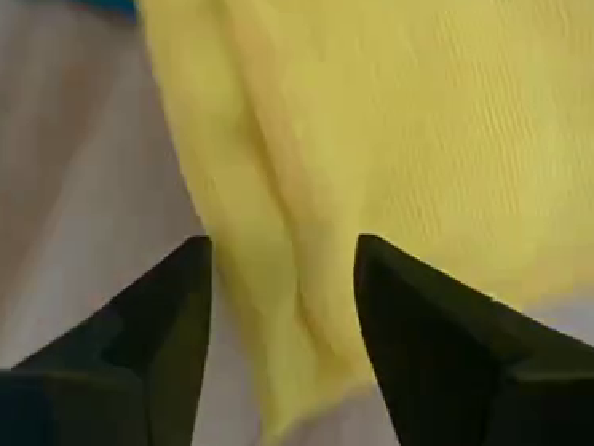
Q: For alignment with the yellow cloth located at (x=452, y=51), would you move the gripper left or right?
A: Right.
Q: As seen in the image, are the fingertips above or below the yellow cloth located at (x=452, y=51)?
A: Below.
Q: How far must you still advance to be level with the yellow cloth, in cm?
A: 3.5 centimeters.
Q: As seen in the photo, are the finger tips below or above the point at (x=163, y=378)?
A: Above.
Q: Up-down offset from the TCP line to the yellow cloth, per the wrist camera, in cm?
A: 3.9 centimeters up.
